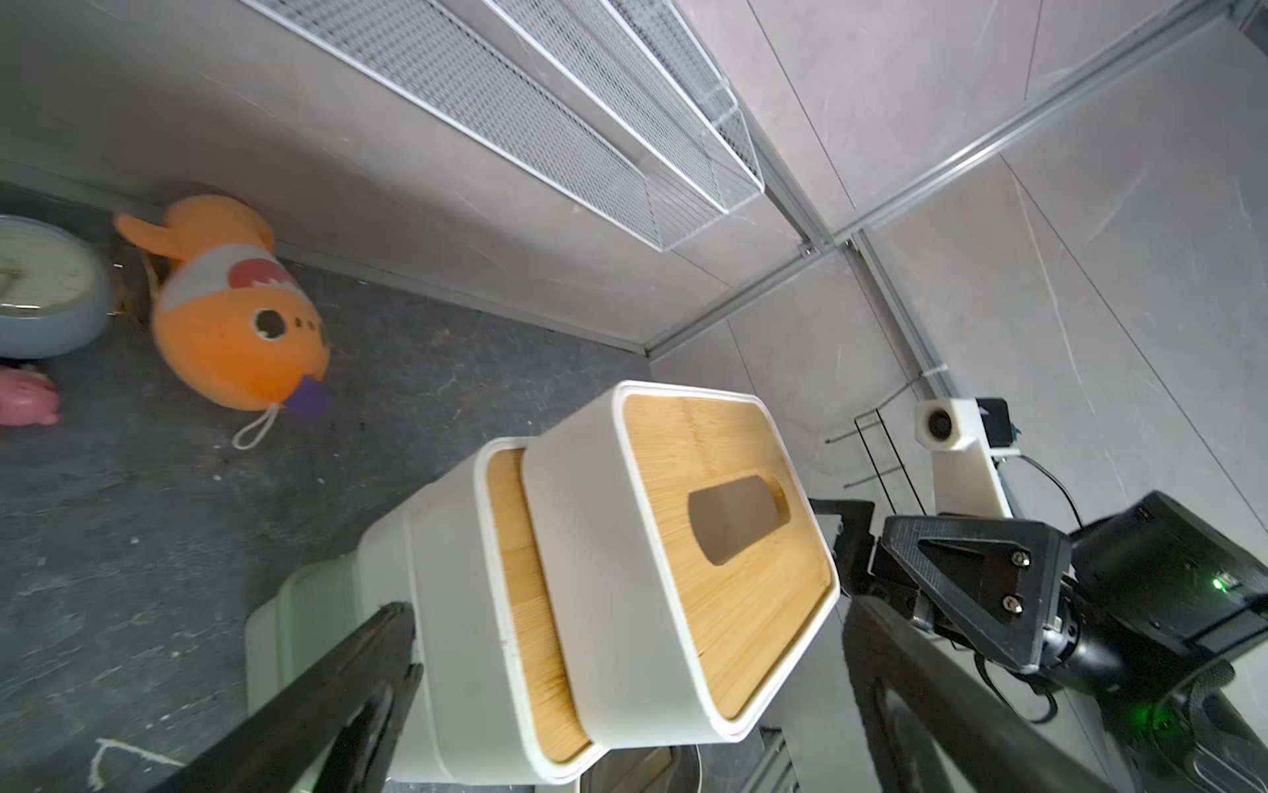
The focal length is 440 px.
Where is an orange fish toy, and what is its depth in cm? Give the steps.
Pixel: (240, 337)
Endpoints: (178, 201), (276, 413)
Size in the image = √((276 − 178)² + (413 − 201)²) = 234 px
Real size ≈ 17.9 cm
Depth = focal length × real size ÷ size in the image = 440 × 17.9 ÷ 234 = 33.7 cm
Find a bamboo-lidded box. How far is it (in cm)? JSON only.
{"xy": [689, 568], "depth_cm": 16.7}
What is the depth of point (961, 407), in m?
0.28
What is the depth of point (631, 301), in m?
0.83
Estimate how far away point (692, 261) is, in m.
0.78
